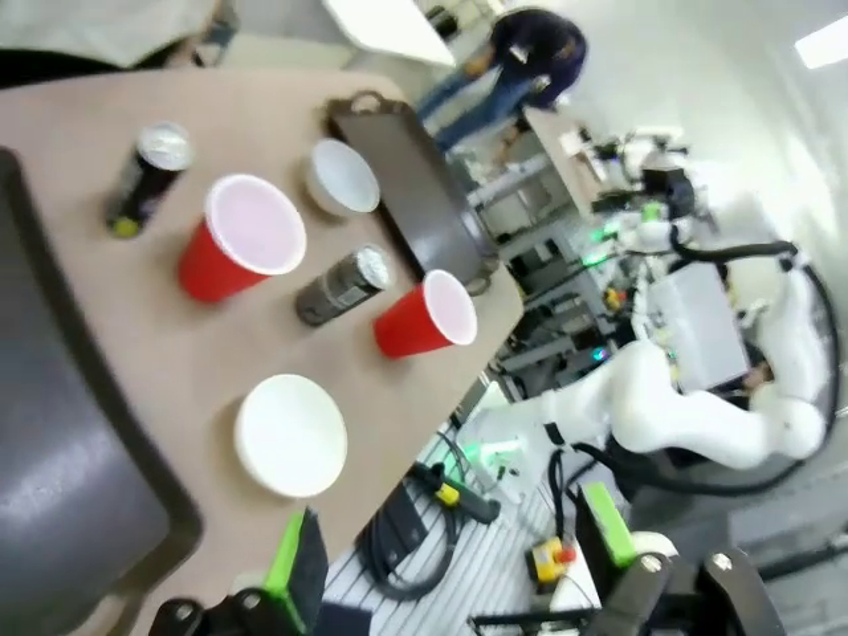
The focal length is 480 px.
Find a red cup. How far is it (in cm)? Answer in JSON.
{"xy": [433, 317], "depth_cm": 54.5}
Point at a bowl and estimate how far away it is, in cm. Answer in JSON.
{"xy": [289, 423], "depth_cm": 41.9}
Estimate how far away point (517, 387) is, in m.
2.824
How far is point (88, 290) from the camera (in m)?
0.346
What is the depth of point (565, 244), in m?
2.090
